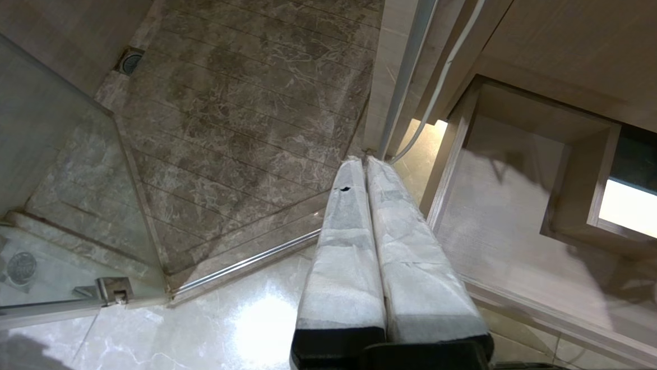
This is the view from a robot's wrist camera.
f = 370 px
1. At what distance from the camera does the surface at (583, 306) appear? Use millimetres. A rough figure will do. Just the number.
728
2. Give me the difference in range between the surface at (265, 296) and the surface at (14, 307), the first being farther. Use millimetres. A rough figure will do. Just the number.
446
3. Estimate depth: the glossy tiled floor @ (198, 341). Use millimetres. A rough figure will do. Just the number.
919
